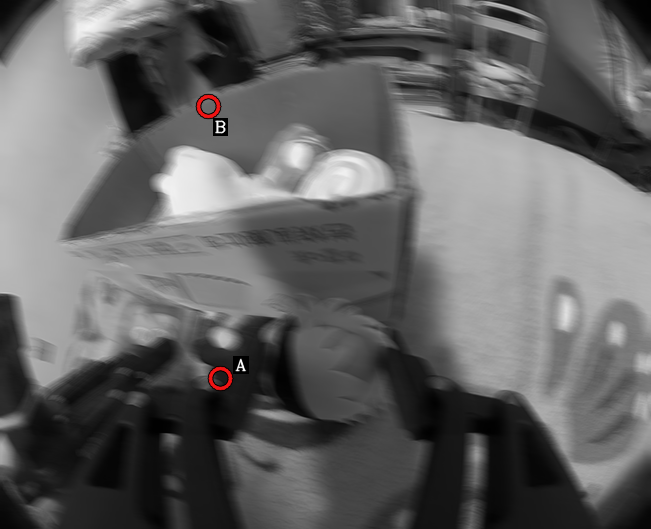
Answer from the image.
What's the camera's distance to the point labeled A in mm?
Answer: 80
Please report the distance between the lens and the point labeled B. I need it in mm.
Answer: 170
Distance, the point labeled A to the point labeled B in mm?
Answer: 205
